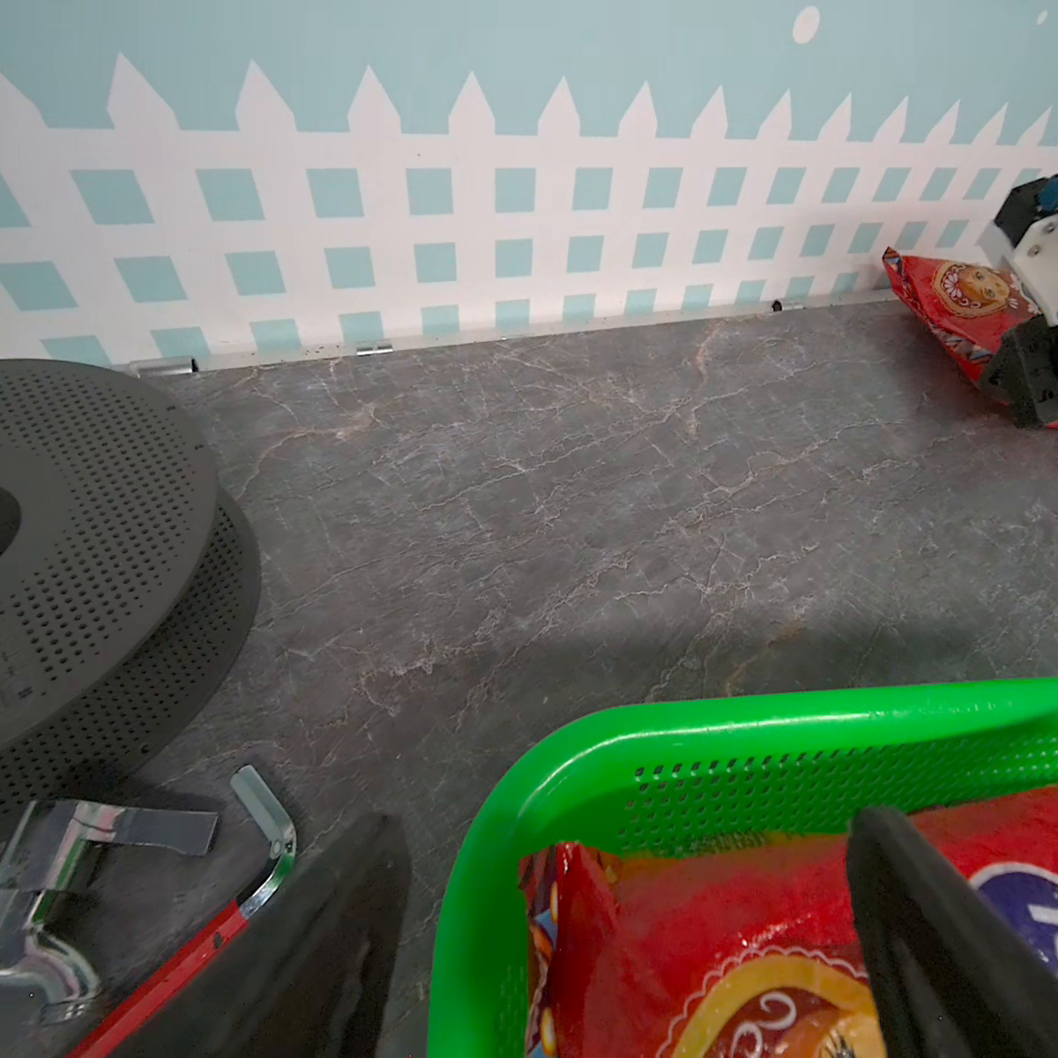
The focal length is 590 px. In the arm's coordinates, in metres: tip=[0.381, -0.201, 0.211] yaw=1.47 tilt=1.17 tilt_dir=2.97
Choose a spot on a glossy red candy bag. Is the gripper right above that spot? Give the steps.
Glossy red candy bag: at (701, 957)
Going straight down, the gripper lands at: (568, 923)
Gap right in the image ≈ 0.033 m
Gap up in the image ≈ -0.008 m
Image right, in the arm's axes = (cos(yaw), sin(yaw)) = (cos(1.47), sin(1.47)) = (0.101, 0.995)
Image up, in the arm's axes = (-sin(yaw), cos(yaw)) = (-0.995, 0.101)
Move = gap right × image right + gap up × image up = 0.033 × (0.101, 0.995) + (-0.008) × (-0.995, 0.101) = (0.011, 0.032) m
New position = tip + move = (0.381, -0.201) + (0.011, 0.032) = (0.392, -0.169) m
Distance to move = √(0.011² + 0.032²) = 0.034 m
Lined up (within 0.02 m)? 0.034 ≥ 0.02, so no
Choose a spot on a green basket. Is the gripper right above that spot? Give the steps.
Green basket: at (648, 777)
Going straight down, the gripper lands at: (568, 923)
Gap right in the image ≈ 0.030 m
Gap up in the image ≈ 0.047 m
Image right, in the arm's axes = (cos(yaw), sin(yaw)) = (cos(1.47), sin(1.47)) = (0.101, 0.995)
Image up, in the arm's axes = (-sin(yaw), cos(yaw)) = (-0.995, 0.101)
Move = gap right × image right + gap up × image up = 0.030 × (0.101, 0.995) + 0.047 × (-0.995, 0.101) = (-0.044, 0.035) m
New position = tip + move = (0.381, -0.201) + (-0.044, 0.035) = (0.337, -0.166) m
Distance to move = √((-0.044)² + 0.035²) = 0.056 m
Lined up (within 0.02 m)? 0.056 ≥ 0.02, so no
